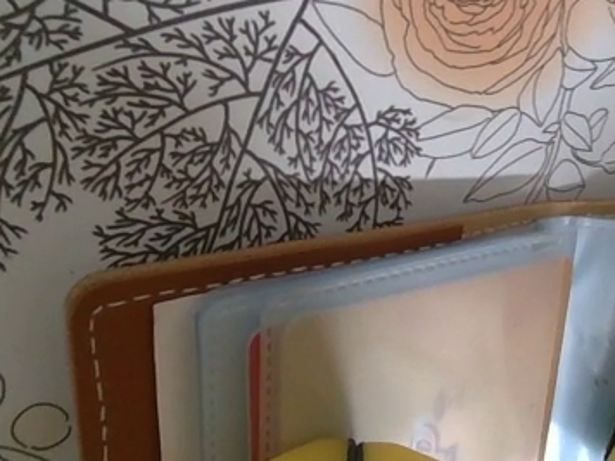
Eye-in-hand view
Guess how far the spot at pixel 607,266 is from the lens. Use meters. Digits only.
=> 0.115
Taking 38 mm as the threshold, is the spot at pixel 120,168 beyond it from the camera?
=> yes
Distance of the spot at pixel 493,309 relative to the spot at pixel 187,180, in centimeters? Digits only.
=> 5.2
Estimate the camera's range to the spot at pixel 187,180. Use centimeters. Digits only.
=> 9.0
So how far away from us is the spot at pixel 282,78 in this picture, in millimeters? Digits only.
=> 91
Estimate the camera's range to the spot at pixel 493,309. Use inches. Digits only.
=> 4.2
